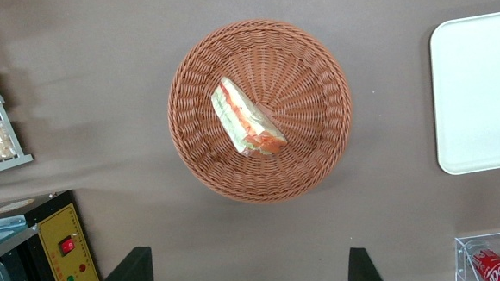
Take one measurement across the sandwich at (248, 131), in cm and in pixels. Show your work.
Real size ≈ 13.6 cm
Edges: (212, 93), (271, 154)
Apparent size = √((271 - 212)² + (154 - 93)²) = 85 px
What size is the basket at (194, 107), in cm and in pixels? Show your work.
Real size ≈ 29.2 cm
Edges: (168, 111), (352, 111)
Apparent size = 352 - 168 = 184 px
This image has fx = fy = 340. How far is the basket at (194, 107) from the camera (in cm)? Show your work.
Depth = focal length · real size / apparent size = 340 · 29.2 / 184 = 54.0 cm
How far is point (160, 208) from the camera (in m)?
0.62
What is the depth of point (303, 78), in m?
0.56
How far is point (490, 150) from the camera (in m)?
0.59
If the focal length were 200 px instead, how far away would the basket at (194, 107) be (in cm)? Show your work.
Depth = focal length · real size / apparent size = 200 · 29.2 / 184 = 31.7 cm
